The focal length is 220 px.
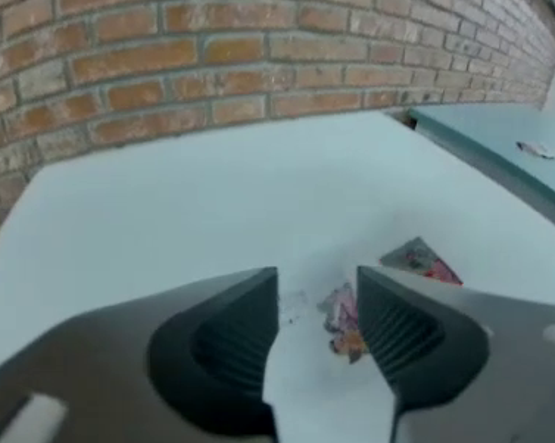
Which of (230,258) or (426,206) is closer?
(230,258)

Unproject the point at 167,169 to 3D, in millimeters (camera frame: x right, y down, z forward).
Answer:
(-177, -75, 336)

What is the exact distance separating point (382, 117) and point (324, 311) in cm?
49.3

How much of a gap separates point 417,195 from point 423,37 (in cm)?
48.4

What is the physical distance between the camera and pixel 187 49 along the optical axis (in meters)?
0.297

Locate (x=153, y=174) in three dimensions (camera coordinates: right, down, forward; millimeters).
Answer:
(-195, -65, 328)

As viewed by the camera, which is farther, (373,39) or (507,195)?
(373,39)

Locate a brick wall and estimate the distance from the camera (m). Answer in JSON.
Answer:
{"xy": [190, 9], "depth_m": 0.250}

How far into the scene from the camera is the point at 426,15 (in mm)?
316

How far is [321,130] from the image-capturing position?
416 mm

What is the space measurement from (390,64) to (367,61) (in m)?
0.079

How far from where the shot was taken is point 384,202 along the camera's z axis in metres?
0.267

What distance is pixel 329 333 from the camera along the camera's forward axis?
6.91 inches

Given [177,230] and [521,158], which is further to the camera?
[521,158]

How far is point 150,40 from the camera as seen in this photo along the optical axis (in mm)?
269

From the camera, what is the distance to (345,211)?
10.33 inches

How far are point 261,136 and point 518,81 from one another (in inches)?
57.35

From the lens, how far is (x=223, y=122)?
0.414 m
